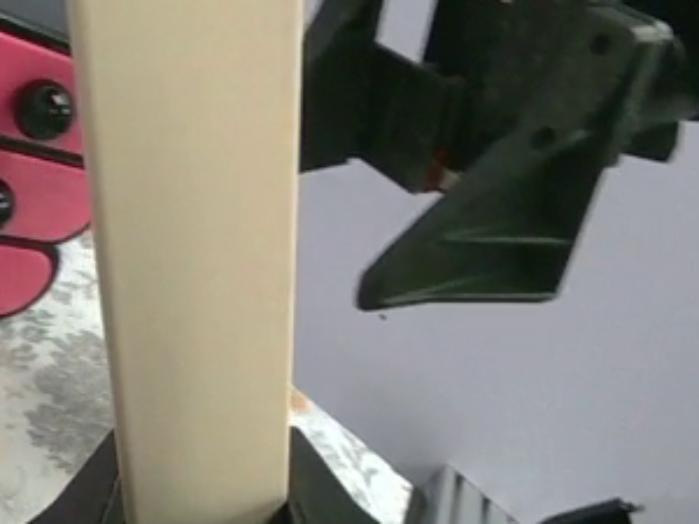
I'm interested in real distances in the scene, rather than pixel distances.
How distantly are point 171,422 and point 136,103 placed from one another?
0.033 metres

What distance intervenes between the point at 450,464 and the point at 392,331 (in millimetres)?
129

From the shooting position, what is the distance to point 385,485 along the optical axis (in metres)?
0.772

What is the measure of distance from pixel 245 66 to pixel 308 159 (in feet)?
1.128

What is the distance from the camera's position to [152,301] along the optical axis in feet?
0.280

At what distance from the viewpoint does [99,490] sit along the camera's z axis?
0.355 ft

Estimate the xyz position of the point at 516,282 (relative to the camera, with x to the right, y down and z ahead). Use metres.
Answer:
(0.057, 0.008, 0.365)

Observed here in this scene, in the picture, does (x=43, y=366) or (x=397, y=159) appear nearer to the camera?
(x=397, y=159)

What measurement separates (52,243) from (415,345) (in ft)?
1.262

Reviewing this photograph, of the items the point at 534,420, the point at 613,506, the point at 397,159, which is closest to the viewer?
the point at 397,159

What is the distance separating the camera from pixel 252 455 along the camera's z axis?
0.326 ft

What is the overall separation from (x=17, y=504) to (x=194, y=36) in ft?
1.468

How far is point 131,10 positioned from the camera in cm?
7.2

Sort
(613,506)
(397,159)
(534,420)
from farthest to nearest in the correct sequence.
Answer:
(534,420) > (613,506) > (397,159)

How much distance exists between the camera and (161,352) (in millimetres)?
89

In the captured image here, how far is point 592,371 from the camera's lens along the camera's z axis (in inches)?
33.36

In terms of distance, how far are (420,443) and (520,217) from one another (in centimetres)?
55.4

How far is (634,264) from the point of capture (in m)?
0.823

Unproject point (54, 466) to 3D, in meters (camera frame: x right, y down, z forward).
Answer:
(-0.157, 0.109, 0.515)

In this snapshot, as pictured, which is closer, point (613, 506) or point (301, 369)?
point (613, 506)

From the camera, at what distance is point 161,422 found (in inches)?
3.67

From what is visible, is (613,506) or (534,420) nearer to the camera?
(613,506)

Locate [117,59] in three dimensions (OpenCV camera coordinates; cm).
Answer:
(-1.7, -1.5, 7.3)
